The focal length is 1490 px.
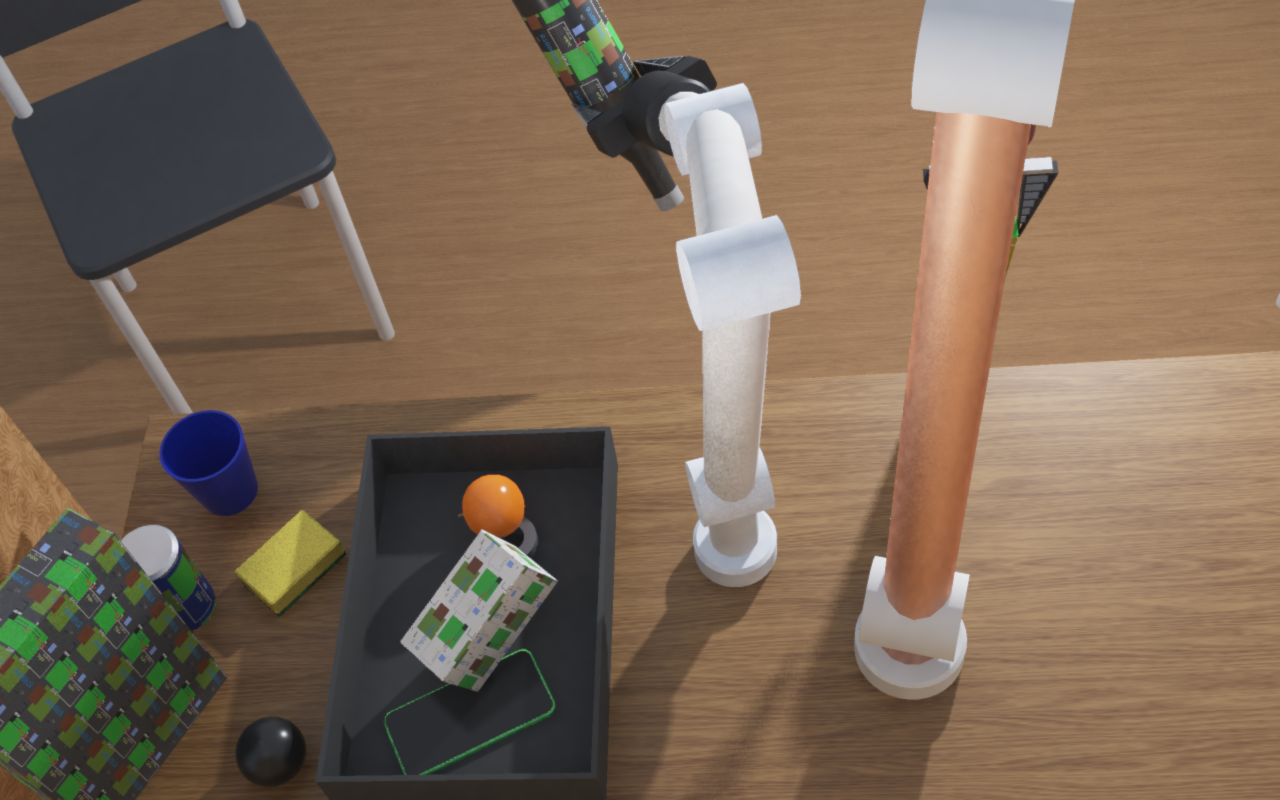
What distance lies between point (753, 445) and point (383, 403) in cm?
56.2

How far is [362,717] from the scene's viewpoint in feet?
4.858

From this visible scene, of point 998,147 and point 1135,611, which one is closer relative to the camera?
point 998,147

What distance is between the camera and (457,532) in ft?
5.218

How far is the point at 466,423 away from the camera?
1673 mm

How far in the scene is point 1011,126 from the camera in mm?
955

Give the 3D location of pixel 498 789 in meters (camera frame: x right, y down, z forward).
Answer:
(-0.131, 0.359, 1.377)

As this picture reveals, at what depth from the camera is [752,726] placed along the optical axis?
1440 mm

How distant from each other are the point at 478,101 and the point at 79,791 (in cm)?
193.8

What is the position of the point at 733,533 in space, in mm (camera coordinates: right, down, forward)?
(92, 131, 1466)

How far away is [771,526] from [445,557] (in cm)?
34.5

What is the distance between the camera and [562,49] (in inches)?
60.24

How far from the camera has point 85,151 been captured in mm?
2403

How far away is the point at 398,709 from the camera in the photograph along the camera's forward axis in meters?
1.473

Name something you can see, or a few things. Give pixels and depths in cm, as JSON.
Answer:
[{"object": "cup", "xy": [208, 454], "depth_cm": 164.0}, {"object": "bottle", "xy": [595, 74], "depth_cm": 154.2}]

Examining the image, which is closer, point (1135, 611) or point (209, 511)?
point (1135, 611)

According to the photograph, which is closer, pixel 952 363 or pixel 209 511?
pixel 952 363

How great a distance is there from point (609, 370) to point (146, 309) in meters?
0.902
